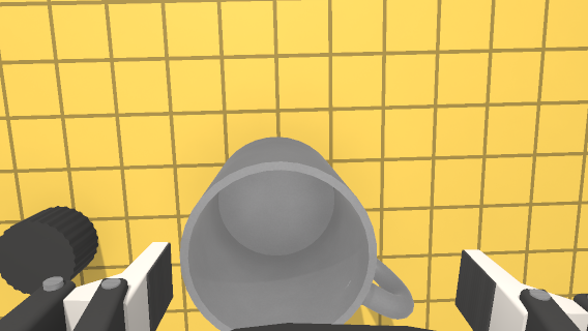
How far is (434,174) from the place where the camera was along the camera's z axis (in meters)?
0.229

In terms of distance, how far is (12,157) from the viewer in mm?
214

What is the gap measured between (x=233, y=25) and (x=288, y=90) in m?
0.045

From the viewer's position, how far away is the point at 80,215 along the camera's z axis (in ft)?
0.716

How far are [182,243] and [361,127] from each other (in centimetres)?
12.3

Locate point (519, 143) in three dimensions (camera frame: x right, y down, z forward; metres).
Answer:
(0.129, -0.013, 0.228)

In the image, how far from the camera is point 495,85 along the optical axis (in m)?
0.222

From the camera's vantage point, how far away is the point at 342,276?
17.0cm

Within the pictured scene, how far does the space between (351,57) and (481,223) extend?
0.411 ft

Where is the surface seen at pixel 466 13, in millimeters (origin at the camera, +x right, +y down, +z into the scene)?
(93, -82, 214)

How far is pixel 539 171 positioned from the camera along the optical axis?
0.761ft

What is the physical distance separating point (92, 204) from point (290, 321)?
135 millimetres

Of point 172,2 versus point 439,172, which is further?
point 439,172

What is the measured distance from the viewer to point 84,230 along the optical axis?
0.212 meters

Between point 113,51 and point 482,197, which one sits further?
point 482,197

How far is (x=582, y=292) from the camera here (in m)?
0.247
